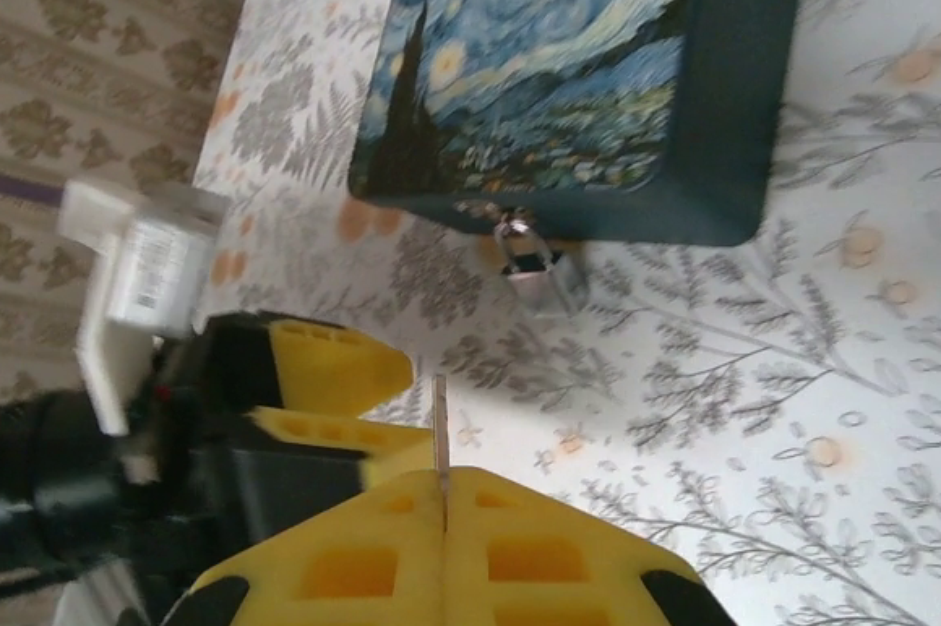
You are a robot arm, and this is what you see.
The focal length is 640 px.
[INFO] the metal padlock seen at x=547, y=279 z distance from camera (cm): 26.7
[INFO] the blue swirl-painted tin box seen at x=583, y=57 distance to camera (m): 0.215
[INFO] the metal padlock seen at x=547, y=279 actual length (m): 0.051
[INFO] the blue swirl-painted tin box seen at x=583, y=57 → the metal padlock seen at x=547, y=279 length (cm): 9.3
